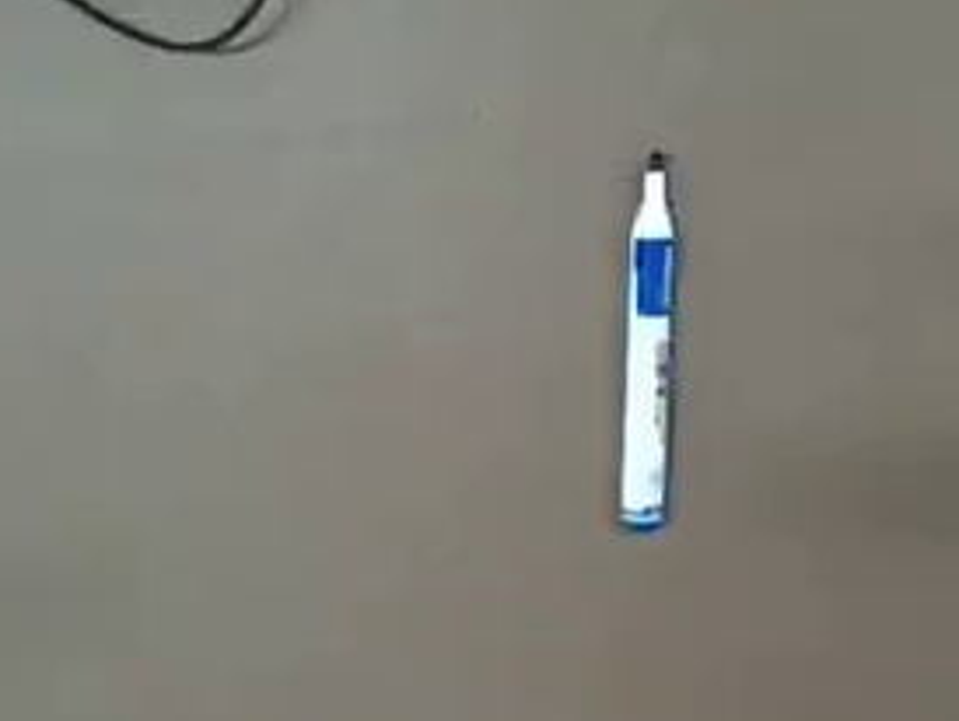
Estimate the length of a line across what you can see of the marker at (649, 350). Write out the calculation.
Physical span ≈ 13.9 cm
Endpoints: (644, 534), (655, 152)
Apparent span = √((655 - 644)² + (534 - 152)²) = 382 px
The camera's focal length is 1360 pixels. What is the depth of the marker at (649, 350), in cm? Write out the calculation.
Depth = focal length × physical span / apparent span = 1360 × 13.9 / 382 = 49.5 cm
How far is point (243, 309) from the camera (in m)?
0.500
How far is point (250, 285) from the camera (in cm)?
49.8
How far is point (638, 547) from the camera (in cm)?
50.8
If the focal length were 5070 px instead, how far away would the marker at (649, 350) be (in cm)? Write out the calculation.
Depth = focal length × physical span / apparent span = 5070 × 13.9 / 382 = 184.5 cm
